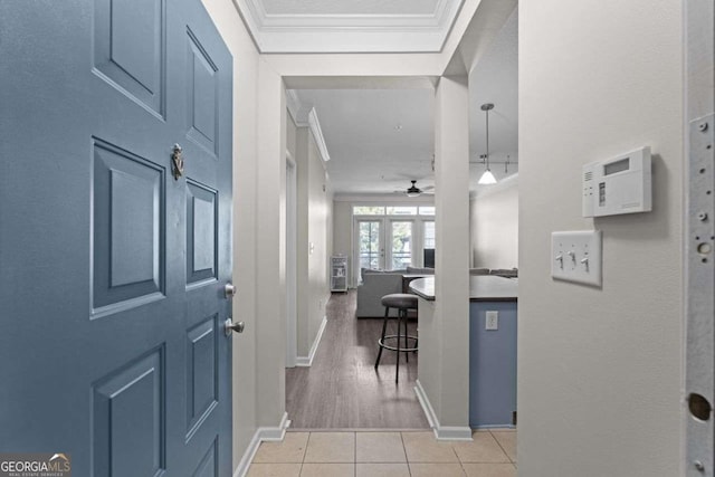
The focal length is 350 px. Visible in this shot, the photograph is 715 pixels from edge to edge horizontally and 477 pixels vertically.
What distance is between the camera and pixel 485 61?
269 cm

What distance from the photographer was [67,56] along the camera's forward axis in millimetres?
560

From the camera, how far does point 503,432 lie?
223cm

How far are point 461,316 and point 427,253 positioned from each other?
773cm

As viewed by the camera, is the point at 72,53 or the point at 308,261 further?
the point at 308,261

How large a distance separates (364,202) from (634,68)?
935cm

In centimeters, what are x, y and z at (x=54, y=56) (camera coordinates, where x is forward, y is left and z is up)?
(54, 47, 28)

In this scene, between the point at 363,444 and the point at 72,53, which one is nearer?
the point at 72,53

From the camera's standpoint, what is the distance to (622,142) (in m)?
0.69

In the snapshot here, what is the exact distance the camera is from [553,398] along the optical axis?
2.99 feet

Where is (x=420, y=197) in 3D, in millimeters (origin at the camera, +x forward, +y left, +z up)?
(9859, -1792, 1174)

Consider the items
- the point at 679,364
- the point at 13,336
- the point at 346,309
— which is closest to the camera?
the point at 13,336

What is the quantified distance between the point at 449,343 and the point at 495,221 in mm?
6678

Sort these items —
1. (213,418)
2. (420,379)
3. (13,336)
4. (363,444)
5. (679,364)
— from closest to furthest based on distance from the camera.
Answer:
(13,336) → (679,364) → (213,418) → (363,444) → (420,379)

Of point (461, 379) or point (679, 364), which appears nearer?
point (679, 364)

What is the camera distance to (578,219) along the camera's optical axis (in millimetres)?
831

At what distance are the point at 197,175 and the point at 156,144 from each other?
0.71ft

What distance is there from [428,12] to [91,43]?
6.46ft

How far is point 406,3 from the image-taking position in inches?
78.4

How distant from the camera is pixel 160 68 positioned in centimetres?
83

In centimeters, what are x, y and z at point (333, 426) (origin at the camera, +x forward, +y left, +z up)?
(232, 16, -126)

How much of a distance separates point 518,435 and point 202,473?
3.24 ft

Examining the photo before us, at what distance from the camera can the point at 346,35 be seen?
2.15 m
